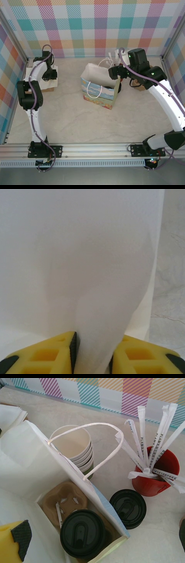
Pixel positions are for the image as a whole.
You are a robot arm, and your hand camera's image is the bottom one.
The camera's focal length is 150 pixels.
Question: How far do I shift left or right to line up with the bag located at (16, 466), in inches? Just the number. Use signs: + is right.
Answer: -6.0

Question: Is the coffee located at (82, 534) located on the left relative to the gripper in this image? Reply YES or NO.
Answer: YES

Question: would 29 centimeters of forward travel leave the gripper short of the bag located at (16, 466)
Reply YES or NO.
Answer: NO

